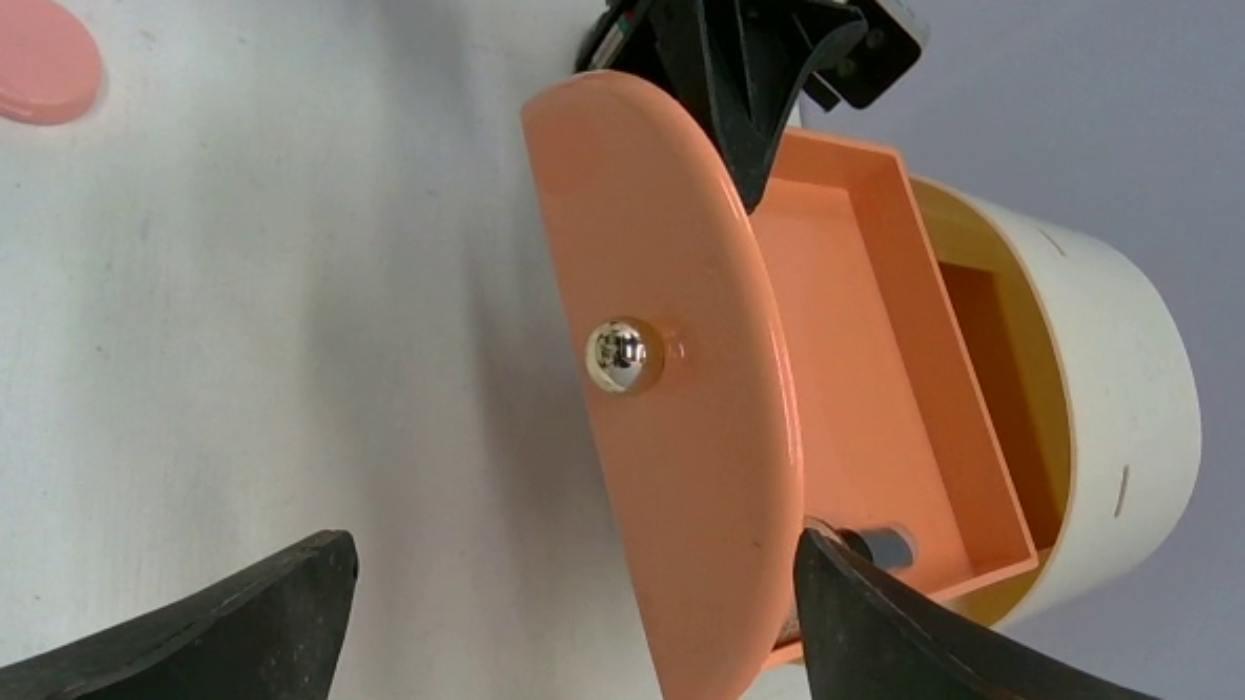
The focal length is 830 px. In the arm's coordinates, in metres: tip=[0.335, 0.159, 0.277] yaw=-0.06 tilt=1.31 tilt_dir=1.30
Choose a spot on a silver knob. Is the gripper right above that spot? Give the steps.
Silver knob: at (621, 347)
Where the gripper would land: (206, 668)
Error right in the picture ≈ 0.048 m
Error up in the picture ≈ 0.077 m
Picture right, in the arm's axes = (cos(yaw), sin(yaw)) = (cos(-0.06), sin(-0.06)) = (0.998, -0.060)
Picture up, in the arm's axes = (-sin(yaw), cos(yaw)) = (0.060, 0.998)
Move = error right × picture right + error up × picture up = 0.048 × (0.998, -0.060) + 0.077 × (0.060, 0.998) = (0.053, 0.074) m
New position = tip + move = (0.335, 0.159) + (0.053, 0.074) = (0.388, 0.233) m
Length of the move = √(0.053² + 0.074²) = 0.091 m
Lined up (within 0.02 m)? 0.091 ≥ 0.02, so no
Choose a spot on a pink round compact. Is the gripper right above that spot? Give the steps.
Pink round compact: at (19, 53)
Where the gripper would land: (206, 668)
Error right in the picture ≈ -0.119 m
Error up in the picture ≈ 0.242 m
Picture right, in the arm's axes = (cos(yaw), sin(yaw)) = (cos(-0.06), sin(-0.06)) = (0.998, -0.060)
Picture up, in the arm's axes = (-sin(yaw), cos(yaw)) = (0.060, 0.998)
Move = error right × picture right + error up × picture up = -0.119 × (0.998, -0.060) + 0.242 × (0.060, 0.998) = (-0.104, 0.249) m
New position = tip + move = (0.335, 0.159) + (-0.104, 0.249) = (0.231, 0.408) m
Length of the move = √((-0.104)² + 0.249²) = 0.270 m
Lined up (within 0.02 m)? 0.270 ≥ 0.02, so no
